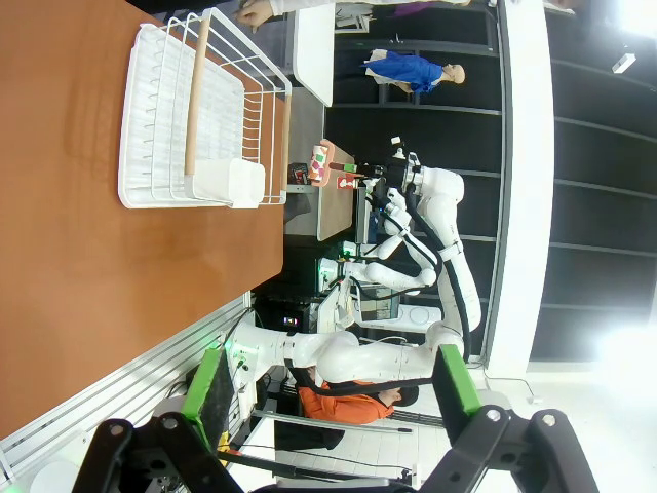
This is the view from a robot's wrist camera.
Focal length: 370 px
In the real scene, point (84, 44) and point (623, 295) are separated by 5.29 m, point to point.
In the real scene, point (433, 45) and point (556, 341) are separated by 3.83 m, point to point.
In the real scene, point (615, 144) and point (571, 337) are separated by 2.43 m, point to point.
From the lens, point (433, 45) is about 3.62 m away.
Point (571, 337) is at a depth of 3.91 m.
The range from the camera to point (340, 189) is 2.37 m.
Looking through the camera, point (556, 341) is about 3.96 m away.
